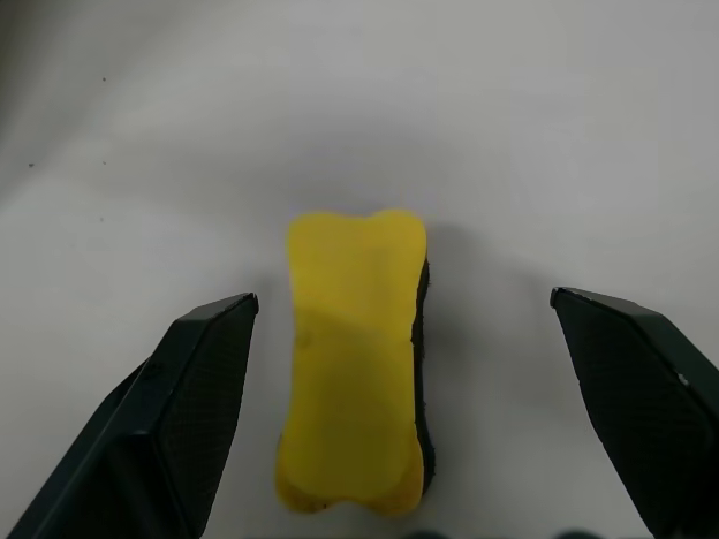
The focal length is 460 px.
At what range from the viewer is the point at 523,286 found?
0.399 feet

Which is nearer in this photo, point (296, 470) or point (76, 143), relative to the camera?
point (296, 470)

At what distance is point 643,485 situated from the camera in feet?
0.235

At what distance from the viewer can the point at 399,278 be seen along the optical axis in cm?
10.6

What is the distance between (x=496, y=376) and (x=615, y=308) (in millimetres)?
40

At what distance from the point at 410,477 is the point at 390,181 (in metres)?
0.083

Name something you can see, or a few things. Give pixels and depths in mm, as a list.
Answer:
- eraser (357, 356): 99 mm

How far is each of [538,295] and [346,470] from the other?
6.7cm

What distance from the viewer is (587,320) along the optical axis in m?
0.088

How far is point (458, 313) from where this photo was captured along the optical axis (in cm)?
12.0

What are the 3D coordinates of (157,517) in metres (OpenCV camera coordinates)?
(-0.029, 0.035, 0.063)

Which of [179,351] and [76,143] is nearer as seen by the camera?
[179,351]

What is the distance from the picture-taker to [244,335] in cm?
9.1

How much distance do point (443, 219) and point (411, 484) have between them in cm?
7.1

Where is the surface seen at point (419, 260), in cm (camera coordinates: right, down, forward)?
(1.4, -0.2, 10.8)

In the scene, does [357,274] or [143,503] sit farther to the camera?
[357,274]

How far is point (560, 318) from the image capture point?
9.9cm

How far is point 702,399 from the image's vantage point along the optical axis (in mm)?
62
